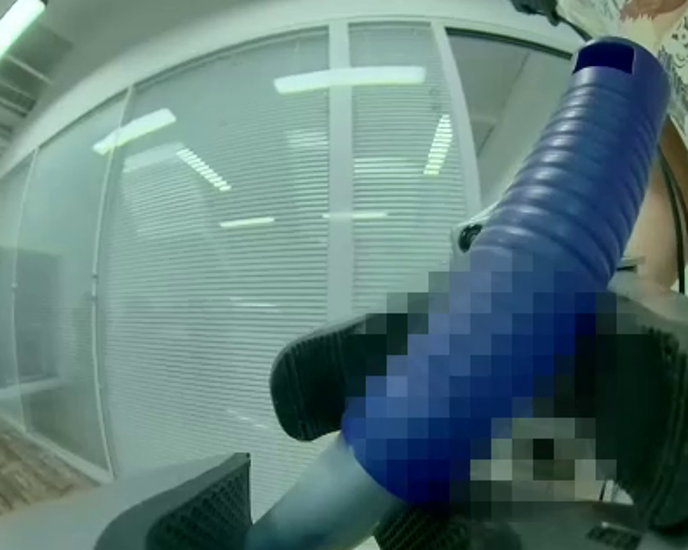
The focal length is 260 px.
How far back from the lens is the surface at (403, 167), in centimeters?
95.3 centimeters.

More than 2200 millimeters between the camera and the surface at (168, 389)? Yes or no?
No.

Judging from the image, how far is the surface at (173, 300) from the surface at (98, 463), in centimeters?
117.3 centimeters.

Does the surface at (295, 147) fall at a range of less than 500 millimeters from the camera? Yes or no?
No.

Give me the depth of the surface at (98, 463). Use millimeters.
863 millimeters.

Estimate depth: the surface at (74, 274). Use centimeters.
103.1 centimeters.

